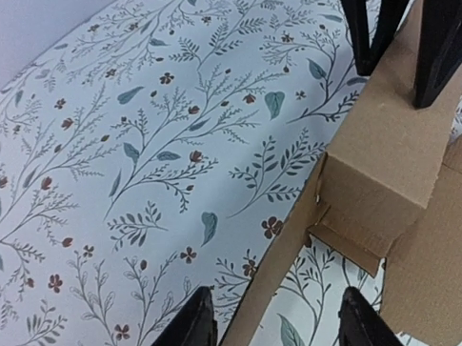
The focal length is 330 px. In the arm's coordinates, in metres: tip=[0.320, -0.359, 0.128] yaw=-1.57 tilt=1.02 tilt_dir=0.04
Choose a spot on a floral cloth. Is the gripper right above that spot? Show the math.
Floral cloth: pixel (147, 154)
Going straight down, the gripper lands at: (288, 316)
Gap right in the picture: about -0.130 m
Gap up in the picture: about 0.134 m
Picture right, in the arm's axes = (cos(yaw), sin(yaw)) = (cos(-1.57), sin(-1.57)) = (0.001, -1.000)
Picture up, in the arm's axes = (-sin(yaw), cos(yaw)) = (1.000, 0.001)
Move = gap right * picture right + gap up * picture up = -0.130 * (0.001, -1.000) + 0.134 * (1.000, 0.001) = (0.134, 0.130) m
Goal = tip + move = (0.320, -0.359) + (0.134, 0.130) = (0.454, -0.229) m
Length of the move = sqrt(0.134^2 + 0.130^2) = 0.187 m
Lined up (within 0.02 m)? 0.187 >= 0.02, so no
